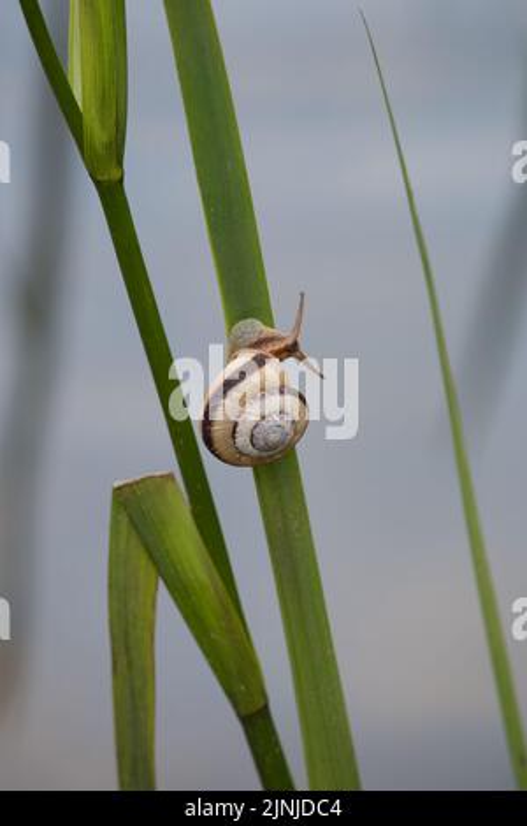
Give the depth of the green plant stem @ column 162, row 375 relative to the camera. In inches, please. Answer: 9.4in
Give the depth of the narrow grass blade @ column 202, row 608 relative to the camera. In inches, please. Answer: 9.7in
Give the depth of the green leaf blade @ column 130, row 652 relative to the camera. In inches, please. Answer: 9.7in
